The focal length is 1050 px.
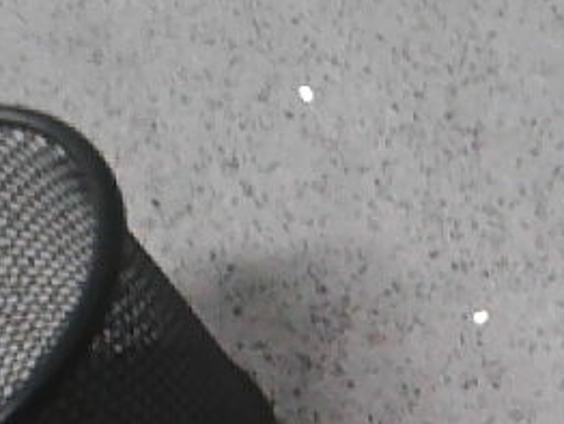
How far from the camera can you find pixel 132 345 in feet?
0.635

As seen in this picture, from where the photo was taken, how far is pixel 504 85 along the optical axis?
310mm

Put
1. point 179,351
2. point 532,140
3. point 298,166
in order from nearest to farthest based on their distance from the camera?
point 179,351
point 532,140
point 298,166

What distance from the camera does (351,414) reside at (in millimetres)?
260

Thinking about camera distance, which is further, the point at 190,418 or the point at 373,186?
the point at 373,186

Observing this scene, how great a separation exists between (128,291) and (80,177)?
0.032m

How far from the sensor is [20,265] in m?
0.259

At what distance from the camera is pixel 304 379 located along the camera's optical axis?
271 millimetres

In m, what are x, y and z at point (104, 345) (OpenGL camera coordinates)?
(-0.031, -0.024, -0.186)

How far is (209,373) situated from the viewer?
0.229 meters

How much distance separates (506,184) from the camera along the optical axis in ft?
0.942

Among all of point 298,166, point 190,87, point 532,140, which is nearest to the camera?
point 532,140

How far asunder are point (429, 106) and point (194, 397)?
5.26 inches

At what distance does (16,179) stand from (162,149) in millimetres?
112

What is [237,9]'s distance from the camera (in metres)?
0.374

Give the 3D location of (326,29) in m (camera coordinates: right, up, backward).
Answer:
(0.015, 0.060, -0.352)

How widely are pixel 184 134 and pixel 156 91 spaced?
2.6 cm

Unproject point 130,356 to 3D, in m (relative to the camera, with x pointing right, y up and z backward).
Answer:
(-0.028, -0.026, -0.193)

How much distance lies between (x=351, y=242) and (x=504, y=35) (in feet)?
0.273

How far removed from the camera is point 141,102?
0.361 m

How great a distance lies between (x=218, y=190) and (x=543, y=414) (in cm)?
12.7

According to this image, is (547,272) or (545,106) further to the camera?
(545,106)
